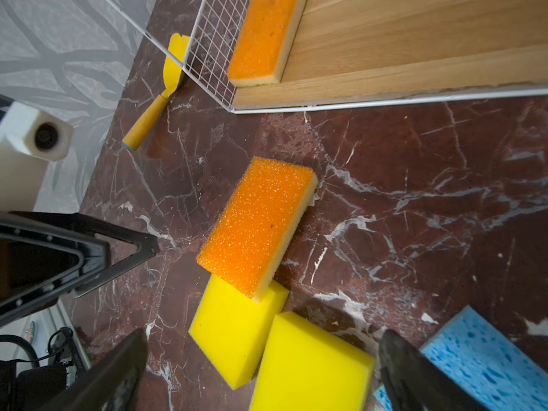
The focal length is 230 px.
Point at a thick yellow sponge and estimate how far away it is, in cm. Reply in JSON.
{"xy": [315, 373], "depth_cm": 15.5}
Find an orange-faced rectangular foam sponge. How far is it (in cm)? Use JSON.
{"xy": [243, 251], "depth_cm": 19.6}
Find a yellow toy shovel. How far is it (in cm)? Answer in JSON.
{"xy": [137, 133], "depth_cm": 39.9}
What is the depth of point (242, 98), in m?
0.282
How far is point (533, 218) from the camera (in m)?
0.135
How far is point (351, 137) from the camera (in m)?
0.208
